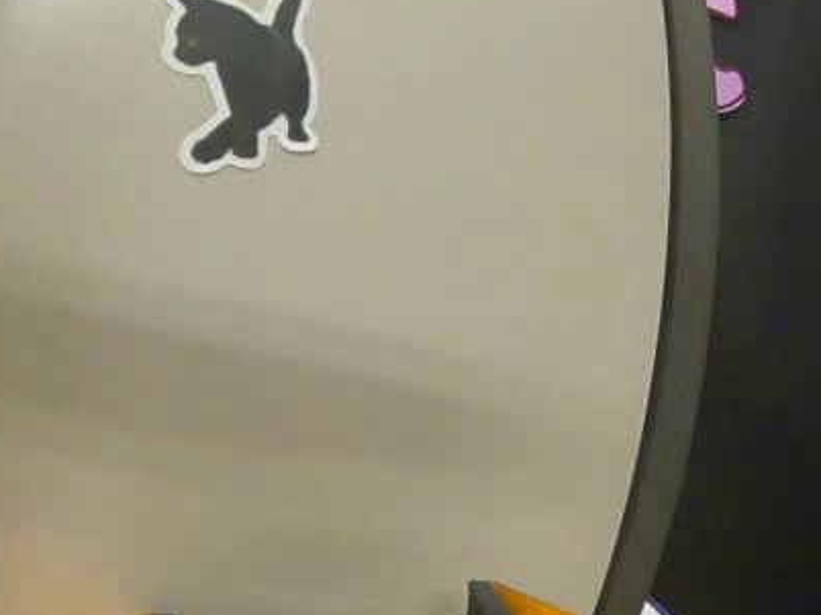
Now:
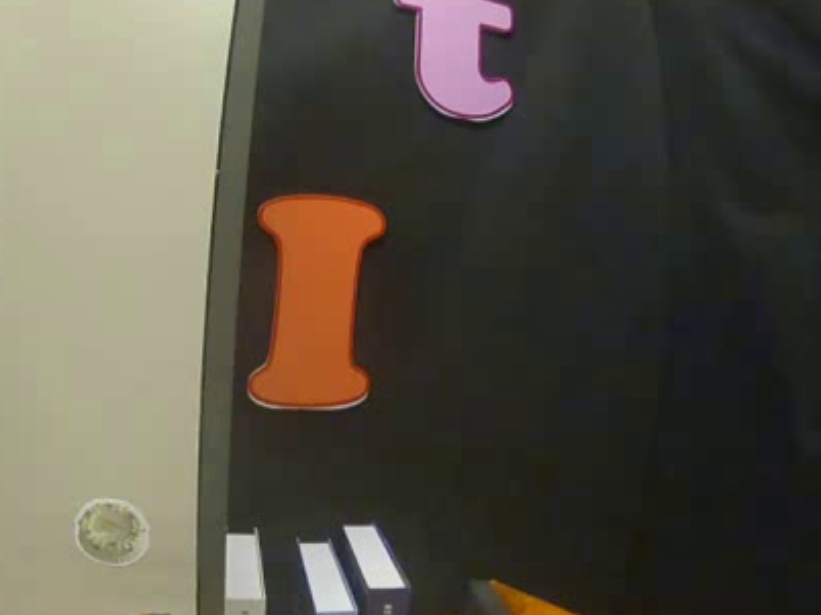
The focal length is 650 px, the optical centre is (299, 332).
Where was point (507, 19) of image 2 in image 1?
[731, 6]
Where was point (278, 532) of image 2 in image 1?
hidden
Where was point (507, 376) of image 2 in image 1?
[742, 416]
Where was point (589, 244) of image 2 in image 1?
out of view
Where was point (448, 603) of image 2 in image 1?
out of view
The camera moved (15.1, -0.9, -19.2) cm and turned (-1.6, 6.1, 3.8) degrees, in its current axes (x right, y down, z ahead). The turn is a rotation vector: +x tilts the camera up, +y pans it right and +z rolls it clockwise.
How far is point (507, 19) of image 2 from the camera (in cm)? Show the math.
In image 1: (731, 6)
Lens distortion: too large to triangulate
Depth by eye ≈ 83.7 cm
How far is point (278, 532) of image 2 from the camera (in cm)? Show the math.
In image 1: hidden, so can't triangulate
Depth by eye ≈ 81.6 cm
